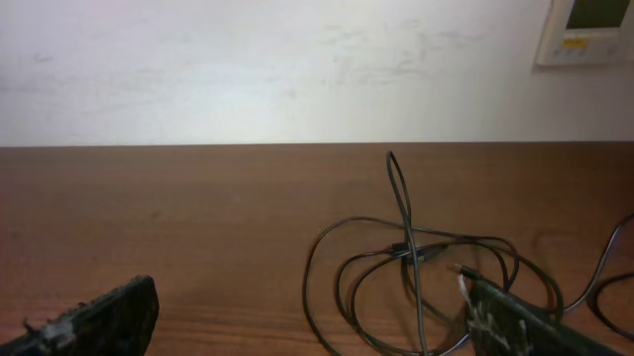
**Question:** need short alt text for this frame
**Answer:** A loosely coiled dark cable lies on a brown surface in front of a pale wall, with dark gripper fingers at the lower edge.

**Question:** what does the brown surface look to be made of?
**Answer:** It looks like wood or a wood-grain laminate.

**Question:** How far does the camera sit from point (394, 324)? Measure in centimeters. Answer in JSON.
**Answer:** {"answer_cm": 28}

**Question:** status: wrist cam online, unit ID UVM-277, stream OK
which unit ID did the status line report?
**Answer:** The status line reported unit ID UVM-277.

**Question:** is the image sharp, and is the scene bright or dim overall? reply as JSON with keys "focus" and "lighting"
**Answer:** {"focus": "slightly soft", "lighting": "dim"}

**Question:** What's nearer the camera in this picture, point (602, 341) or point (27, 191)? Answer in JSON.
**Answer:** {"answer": "point (602, 341)"}

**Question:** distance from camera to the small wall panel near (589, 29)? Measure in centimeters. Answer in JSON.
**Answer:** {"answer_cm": 50}

